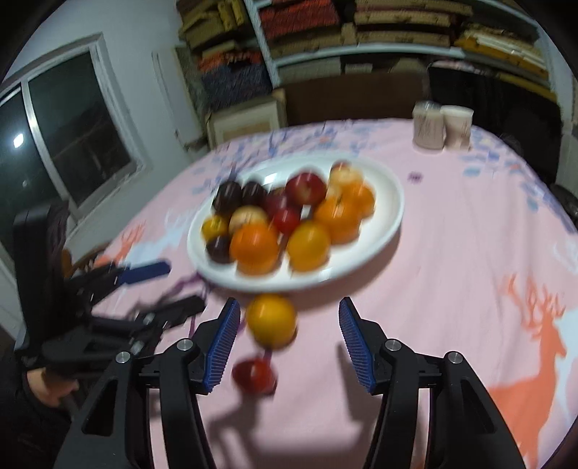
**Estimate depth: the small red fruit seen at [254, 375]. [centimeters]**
Roughly 12.6 centimeters from the viewpoint.

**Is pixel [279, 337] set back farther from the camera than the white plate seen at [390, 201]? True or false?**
False

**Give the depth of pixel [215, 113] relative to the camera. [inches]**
Around 55.1 inches.

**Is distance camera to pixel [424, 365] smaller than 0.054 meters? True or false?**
False

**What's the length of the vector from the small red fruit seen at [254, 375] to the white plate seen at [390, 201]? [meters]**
My estimate is 0.210 meters.

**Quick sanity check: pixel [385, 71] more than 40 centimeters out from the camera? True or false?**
True

